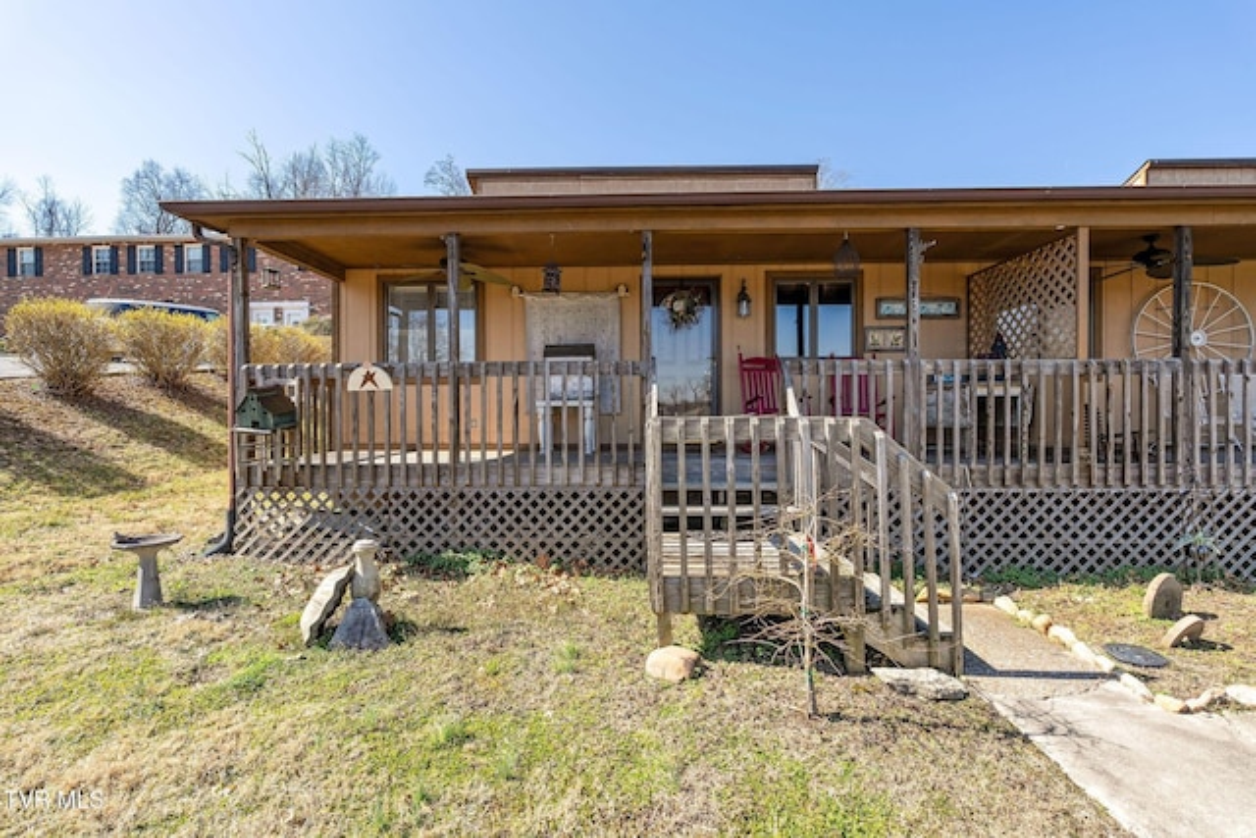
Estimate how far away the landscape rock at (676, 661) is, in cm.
325.2
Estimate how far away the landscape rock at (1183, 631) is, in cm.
368.8
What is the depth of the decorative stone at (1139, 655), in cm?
351.8
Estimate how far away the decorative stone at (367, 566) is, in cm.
390.4
